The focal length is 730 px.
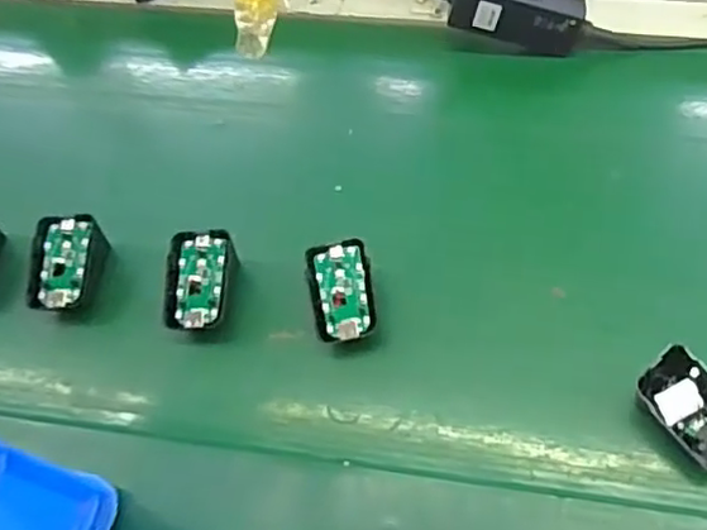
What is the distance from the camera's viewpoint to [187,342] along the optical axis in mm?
575

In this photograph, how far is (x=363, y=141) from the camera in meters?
0.66

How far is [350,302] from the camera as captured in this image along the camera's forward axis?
20.66 inches

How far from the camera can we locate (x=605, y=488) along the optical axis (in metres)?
0.45

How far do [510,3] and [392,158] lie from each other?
0.17 m

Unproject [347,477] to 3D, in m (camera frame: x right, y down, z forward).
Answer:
(0.003, 0.128, 0.491)

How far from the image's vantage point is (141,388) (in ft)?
1.85

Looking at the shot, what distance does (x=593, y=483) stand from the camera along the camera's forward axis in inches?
17.76

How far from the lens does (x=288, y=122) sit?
67.5 centimetres

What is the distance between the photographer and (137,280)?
613 millimetres

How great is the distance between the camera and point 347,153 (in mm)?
650

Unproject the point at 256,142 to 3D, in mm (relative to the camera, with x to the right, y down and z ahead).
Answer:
(-79, -113, 672)

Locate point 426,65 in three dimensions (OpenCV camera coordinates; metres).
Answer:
(0.073, -0.194, 0.686)
